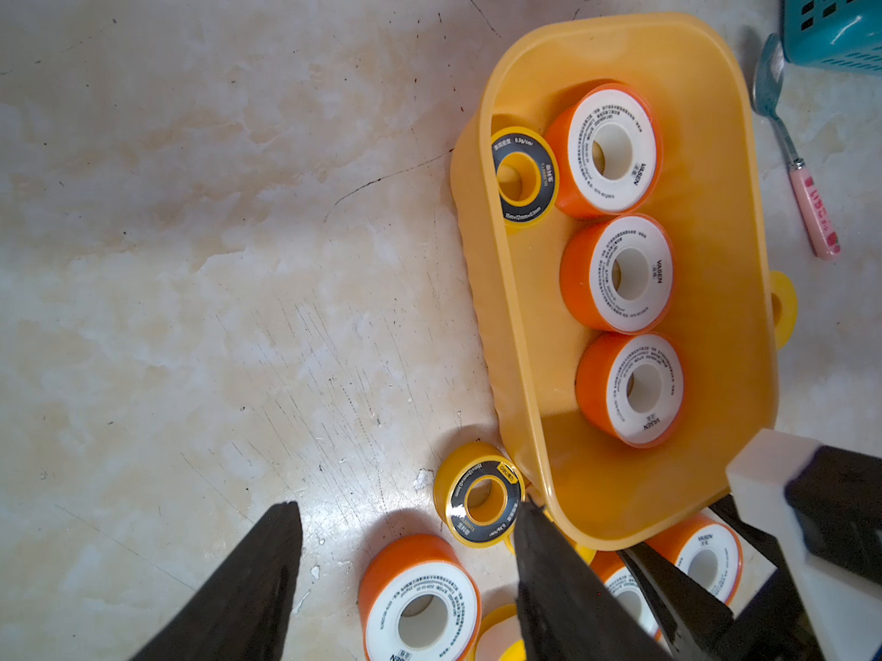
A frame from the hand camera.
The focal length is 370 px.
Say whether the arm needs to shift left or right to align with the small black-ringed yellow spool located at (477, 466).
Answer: Right
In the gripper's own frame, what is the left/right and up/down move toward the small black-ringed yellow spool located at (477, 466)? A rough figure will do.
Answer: 5 centimetres to the right and 8 centimetres down
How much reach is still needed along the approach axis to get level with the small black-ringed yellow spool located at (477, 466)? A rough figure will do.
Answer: About 10 centimetres
